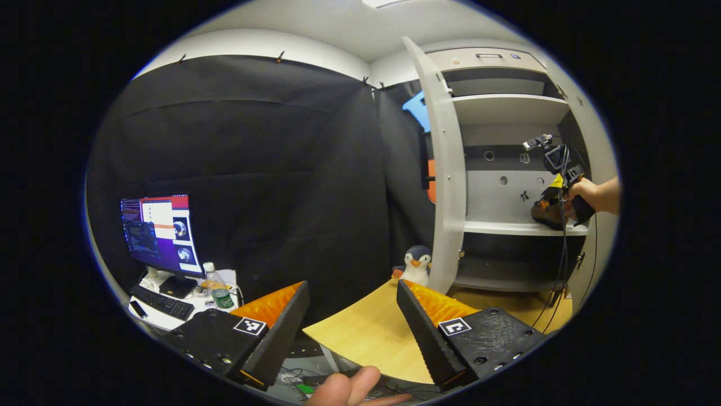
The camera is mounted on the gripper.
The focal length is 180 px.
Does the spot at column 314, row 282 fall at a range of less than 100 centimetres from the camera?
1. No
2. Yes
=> 2. Yes
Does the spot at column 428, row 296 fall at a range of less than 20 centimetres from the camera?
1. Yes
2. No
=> 1. Yes
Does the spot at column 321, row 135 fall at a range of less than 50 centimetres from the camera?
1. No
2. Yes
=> 1. No
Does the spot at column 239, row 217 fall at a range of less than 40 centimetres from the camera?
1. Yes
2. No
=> 2. No
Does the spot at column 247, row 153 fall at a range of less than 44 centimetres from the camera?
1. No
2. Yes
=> 1. No
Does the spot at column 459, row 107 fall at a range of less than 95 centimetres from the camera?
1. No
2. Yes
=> 2. Yes
